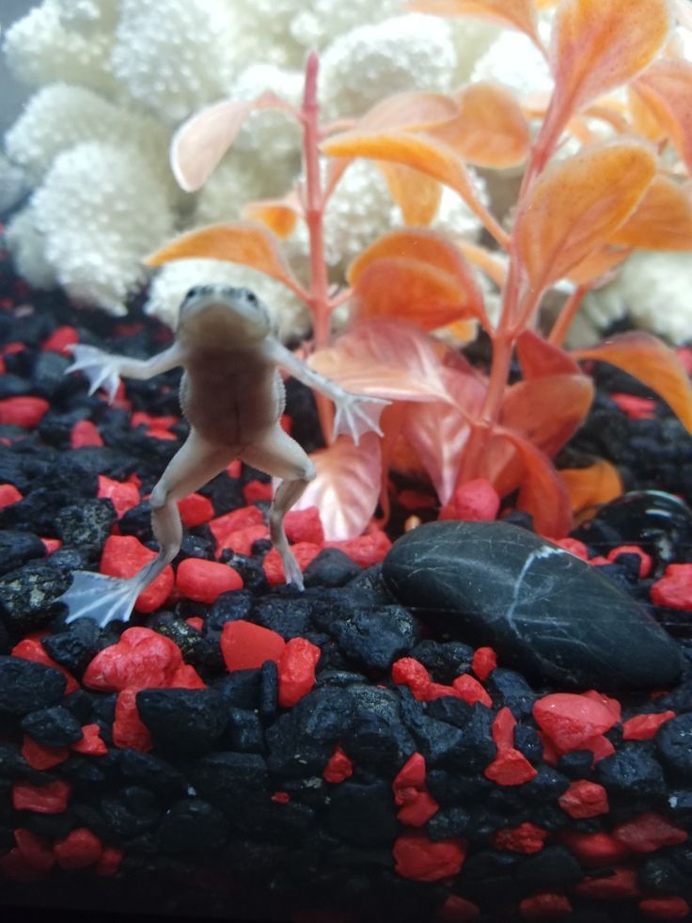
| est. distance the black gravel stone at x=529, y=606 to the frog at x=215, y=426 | 49 millimetres |
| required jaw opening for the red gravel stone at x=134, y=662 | 8 millimetres |
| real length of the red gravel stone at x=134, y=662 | 13 millimetres |
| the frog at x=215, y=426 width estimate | 47 millimetres |
